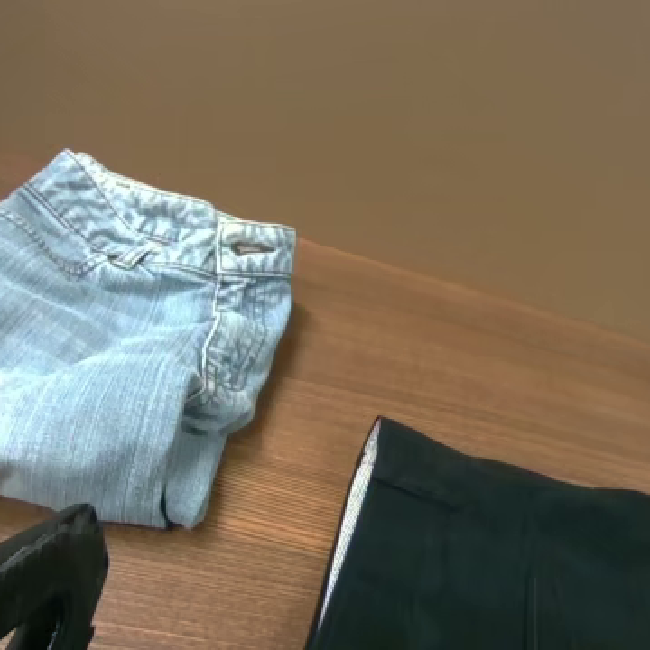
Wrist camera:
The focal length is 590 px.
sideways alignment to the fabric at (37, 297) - left 0.214 m
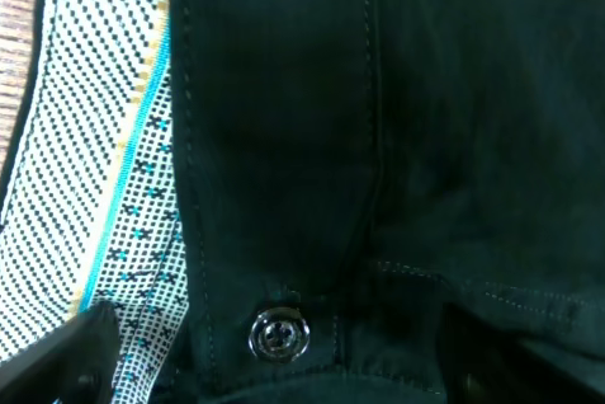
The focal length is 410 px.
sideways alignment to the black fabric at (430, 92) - right 0.041 m
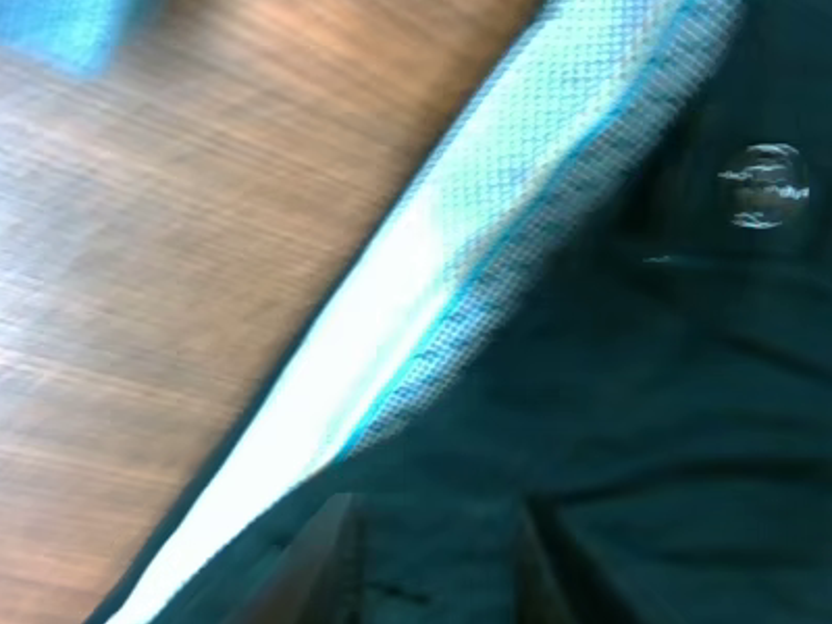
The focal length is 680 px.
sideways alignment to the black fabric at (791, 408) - right 0.083 m
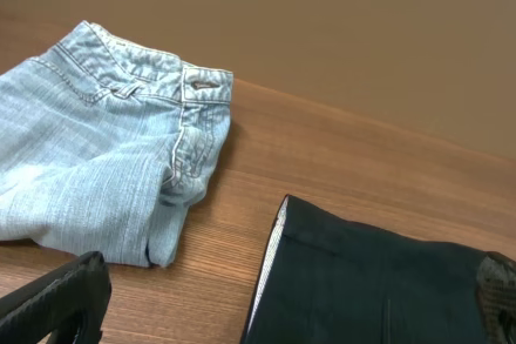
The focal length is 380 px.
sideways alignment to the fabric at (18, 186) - left 0.190 m
